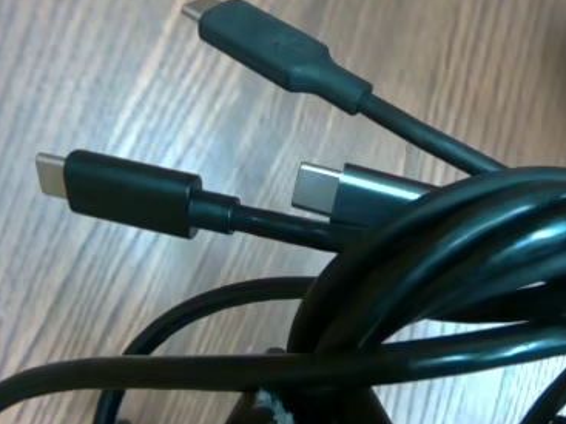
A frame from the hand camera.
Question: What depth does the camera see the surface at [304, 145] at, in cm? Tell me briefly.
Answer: Approximately 30.3 centimeters.

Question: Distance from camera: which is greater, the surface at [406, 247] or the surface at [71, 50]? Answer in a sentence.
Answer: The more distant is the surface at [71, 50].

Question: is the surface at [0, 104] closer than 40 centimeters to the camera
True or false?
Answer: True

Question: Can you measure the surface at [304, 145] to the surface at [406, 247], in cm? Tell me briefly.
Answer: Approximately 23.9 centimeters.

